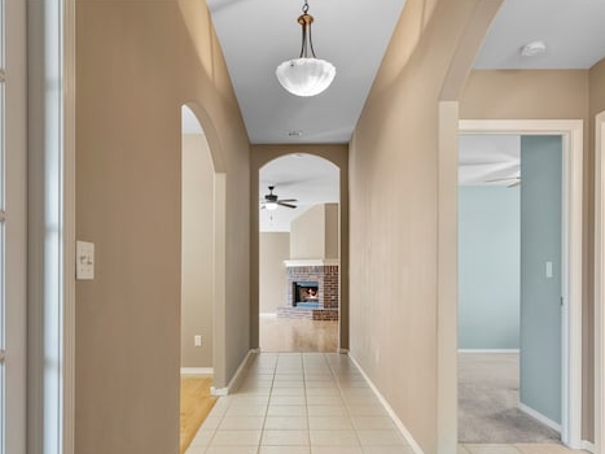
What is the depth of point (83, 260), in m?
1.252
